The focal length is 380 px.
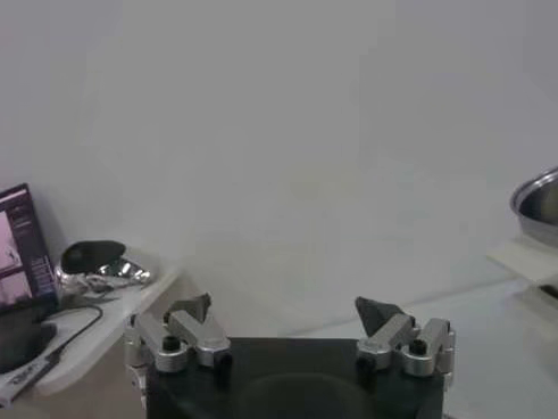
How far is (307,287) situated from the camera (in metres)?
0.723

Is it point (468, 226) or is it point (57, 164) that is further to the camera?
point (57, 164)

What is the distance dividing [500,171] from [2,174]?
0.961 meters

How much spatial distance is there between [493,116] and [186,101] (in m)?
0.528

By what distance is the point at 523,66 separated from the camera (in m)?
0.600

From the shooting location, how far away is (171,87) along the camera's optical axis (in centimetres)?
67.7

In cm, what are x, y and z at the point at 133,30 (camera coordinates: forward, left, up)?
(66.5, 26.3, 32.3)

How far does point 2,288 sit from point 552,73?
110.3 cm

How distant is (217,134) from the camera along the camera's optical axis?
685mm

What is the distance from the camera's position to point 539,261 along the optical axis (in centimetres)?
32.7

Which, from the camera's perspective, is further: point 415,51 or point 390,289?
point 390,289

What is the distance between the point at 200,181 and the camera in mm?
707

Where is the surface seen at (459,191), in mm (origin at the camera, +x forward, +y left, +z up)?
(652, -313, 30)

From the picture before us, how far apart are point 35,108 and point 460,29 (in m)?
0.785

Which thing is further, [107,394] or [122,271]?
[107,394]

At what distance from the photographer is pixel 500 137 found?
0.626 meters

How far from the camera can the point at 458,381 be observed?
1.603 feet

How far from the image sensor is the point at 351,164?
0.665m

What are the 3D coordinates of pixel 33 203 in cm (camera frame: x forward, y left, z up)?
(74.6, 50.2, 1.3)

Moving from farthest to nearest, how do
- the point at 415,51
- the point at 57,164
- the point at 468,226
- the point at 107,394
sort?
the point at 107,394 → the point at 57,164 → the point at 468,226 → the point at 415,51

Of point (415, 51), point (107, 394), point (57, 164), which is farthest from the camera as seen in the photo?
point (107, 394)

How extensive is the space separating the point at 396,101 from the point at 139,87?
462 mm

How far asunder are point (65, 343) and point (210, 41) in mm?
530
